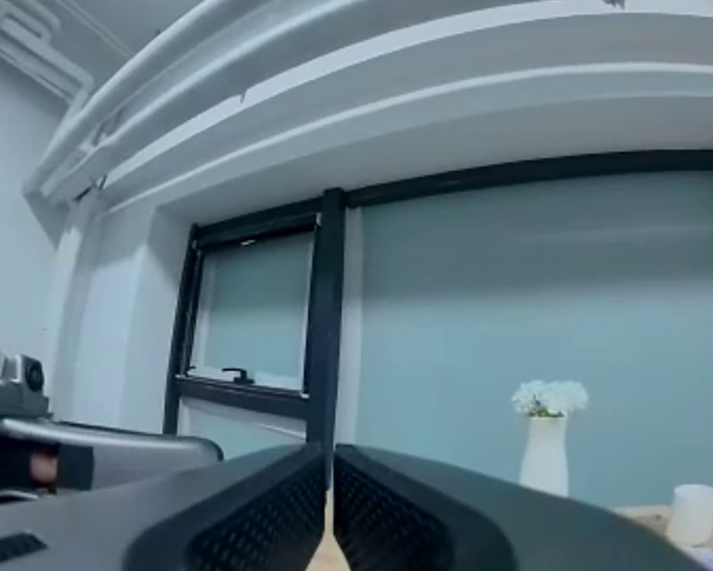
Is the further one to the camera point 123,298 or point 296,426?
point 123,298

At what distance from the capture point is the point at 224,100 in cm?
102.2

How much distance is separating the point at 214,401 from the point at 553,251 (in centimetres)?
153.6

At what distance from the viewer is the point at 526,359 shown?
3.122 feet

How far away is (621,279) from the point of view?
0.88 metres

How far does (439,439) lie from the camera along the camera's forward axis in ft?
3.26

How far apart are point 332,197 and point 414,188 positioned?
0.34 metres

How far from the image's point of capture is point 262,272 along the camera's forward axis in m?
1.47

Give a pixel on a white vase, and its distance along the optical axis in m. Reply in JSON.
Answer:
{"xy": [545, 445], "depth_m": 0.463}

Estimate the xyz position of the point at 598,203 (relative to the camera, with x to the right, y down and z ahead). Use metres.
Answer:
(0.852, -0.290, 0.961)

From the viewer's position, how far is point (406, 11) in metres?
0.72

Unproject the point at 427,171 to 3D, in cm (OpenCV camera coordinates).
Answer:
(27.1, -43.3, 116.4)

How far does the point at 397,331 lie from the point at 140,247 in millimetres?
1330

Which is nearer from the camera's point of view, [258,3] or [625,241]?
[258,3]

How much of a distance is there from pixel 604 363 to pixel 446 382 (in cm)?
51.7

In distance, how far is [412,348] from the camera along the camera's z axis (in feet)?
3.66

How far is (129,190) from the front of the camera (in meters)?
1.62
